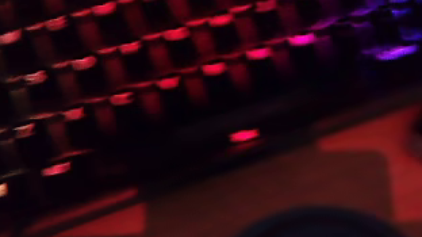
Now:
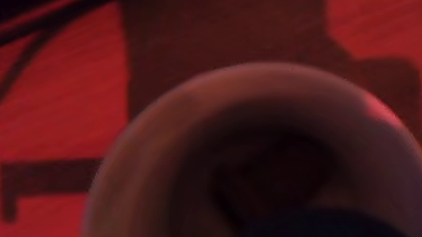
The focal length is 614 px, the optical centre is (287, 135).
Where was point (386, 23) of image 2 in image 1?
out of view
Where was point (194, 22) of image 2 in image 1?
[274, 196]
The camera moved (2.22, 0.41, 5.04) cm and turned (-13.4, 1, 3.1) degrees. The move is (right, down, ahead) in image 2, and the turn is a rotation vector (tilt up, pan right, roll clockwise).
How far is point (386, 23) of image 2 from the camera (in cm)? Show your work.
In image 1: out of view, so can't triangulate
Estimated depth ≈ 21.9 cm
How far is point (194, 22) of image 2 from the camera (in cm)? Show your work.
In image 1: (274, 196)
Lens distortion: small
Without the rotation = (274, 196) rotated by (13.4, -1, -3.1) degrees = (263, 53)
Disparity in x = 263 - 194 = 69 px
Pixels from centre = 263 - 287 = -24 px
Depth = (focal length · move right - pixels from centre · move ahead) / disparity = (614 · 2.22 - (-24) · 5.04) / 69 = (1363.08 - (-120.96)) / 69 = 1484.04 / 69 = 21.5 cm
